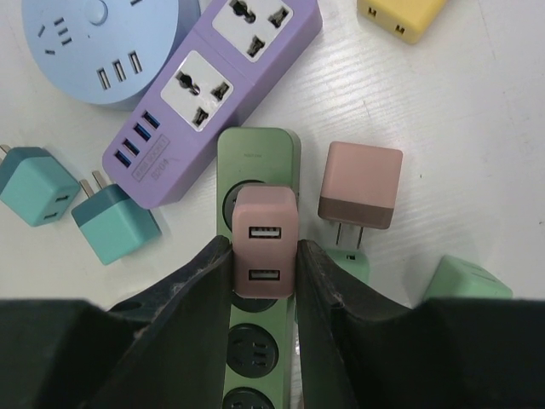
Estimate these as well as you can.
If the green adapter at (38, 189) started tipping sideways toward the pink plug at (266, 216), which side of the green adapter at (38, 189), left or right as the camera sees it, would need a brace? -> right
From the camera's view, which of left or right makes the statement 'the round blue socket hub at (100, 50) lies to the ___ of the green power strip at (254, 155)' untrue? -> right
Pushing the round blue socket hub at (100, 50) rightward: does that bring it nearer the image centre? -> yes
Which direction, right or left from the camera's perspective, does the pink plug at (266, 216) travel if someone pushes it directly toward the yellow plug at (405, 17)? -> right
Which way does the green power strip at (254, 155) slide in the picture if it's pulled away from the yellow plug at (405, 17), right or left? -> left
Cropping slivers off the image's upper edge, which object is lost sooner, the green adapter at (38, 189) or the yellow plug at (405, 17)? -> the yellow plug
